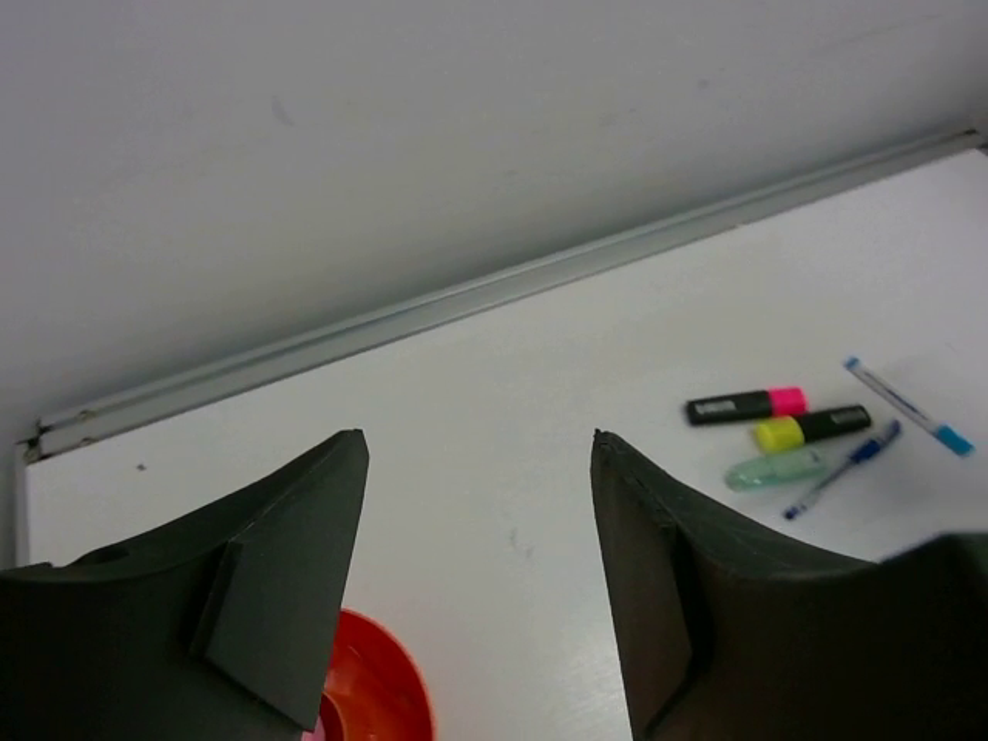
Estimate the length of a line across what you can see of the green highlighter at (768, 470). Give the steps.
True span ≈ 8.7 cm
Edges: (725, 480), (823, 458)
Span in the image = √((823 - 725)² + (480 - 458)²) = 100 px
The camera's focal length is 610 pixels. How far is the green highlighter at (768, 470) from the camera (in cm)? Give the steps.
Distance from the camera = focal length × true span / span in the image = 610 × 8.7 / 100 = 53.1 cm
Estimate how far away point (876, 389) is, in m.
0.560
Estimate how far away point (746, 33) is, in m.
0.554
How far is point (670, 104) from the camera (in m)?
0.585
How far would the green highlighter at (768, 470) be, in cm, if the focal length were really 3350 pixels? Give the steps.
Distance from the camera = focal length × true span / span in the image = 3350 × 8.7 / 100 = 291.4 cm
